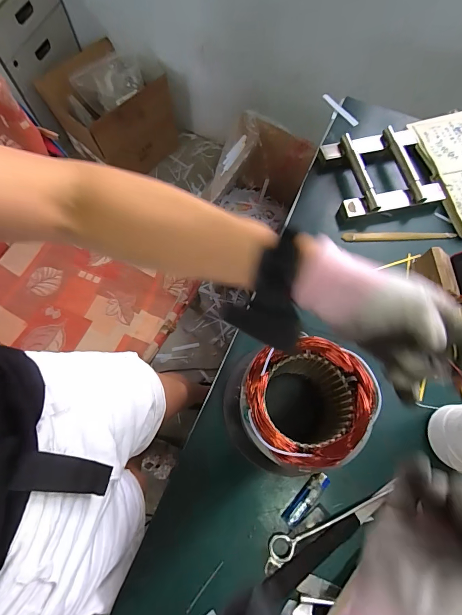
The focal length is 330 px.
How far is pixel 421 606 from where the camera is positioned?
0.168m

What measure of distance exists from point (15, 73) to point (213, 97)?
0.746 metres

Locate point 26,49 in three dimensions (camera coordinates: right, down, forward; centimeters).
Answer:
(-72.1, -91.2, 117.3)

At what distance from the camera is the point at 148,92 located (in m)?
1.198

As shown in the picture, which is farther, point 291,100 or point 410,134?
point 291,100

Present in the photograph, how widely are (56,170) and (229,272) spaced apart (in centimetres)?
15.0

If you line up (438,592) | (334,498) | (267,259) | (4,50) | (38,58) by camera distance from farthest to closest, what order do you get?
(38,58) → (4,50) → (334,498) → (267,259) → (438,592)

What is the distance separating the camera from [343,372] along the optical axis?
40.2 centimetres

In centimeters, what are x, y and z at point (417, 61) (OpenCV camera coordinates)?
(61.3, -80.8, 109.1)

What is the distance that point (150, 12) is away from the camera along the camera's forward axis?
50.24 inches

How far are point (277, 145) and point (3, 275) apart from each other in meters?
0.916

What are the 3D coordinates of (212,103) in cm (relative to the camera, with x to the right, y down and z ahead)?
(-8.3, -90.7, 147.7)

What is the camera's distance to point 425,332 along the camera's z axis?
222mm

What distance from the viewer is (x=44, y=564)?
31.2 cm

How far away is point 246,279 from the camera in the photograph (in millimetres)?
275

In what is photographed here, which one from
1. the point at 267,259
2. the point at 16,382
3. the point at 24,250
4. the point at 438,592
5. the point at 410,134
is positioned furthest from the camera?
the point at 24,250

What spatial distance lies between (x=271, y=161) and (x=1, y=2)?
985 millimetres

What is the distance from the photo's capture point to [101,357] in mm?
576

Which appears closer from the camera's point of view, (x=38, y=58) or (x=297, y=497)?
(x=297, y=497)

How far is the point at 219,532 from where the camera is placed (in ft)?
1.583

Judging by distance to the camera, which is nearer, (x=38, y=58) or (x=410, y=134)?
(x=410, y=134)

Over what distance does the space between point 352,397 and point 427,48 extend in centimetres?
123.3

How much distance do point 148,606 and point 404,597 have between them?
413 mm
